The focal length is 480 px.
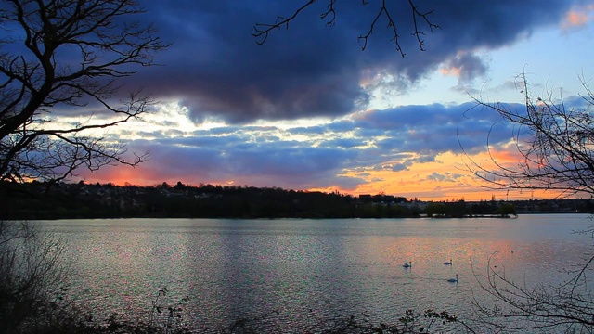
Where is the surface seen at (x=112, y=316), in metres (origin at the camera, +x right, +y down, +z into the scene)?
(-6.21, 5.05, 16.02)

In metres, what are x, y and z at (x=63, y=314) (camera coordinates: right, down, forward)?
(-6.57, 4.14, 13.38)

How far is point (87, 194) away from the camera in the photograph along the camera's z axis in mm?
7777

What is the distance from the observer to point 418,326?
52.6 feet

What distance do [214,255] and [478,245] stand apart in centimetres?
2851

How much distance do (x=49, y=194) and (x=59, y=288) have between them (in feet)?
48.5

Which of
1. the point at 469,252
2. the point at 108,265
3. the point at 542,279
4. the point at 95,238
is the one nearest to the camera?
the point at 542,279

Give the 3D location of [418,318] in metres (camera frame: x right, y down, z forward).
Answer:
(4.33, 5.43, 17.00)

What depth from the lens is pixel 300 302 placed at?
19.5 m

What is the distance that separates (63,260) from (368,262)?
66.9ft

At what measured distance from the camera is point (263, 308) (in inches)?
731

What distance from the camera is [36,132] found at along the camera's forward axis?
6.49 m

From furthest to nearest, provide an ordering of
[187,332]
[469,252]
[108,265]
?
[469,252] → [108,265] → [187,332]

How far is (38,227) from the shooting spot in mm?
28203

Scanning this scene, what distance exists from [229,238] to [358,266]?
104ft

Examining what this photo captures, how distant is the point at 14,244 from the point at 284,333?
25.3 metres

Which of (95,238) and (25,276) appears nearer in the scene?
(25,276)

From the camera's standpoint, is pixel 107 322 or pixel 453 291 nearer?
pixel 107 322

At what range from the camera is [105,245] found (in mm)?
46469

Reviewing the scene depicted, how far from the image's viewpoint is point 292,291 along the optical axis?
866 inches

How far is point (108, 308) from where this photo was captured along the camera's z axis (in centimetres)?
1825

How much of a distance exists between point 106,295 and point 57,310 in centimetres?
618

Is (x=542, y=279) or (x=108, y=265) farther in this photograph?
(x=108, y=265)
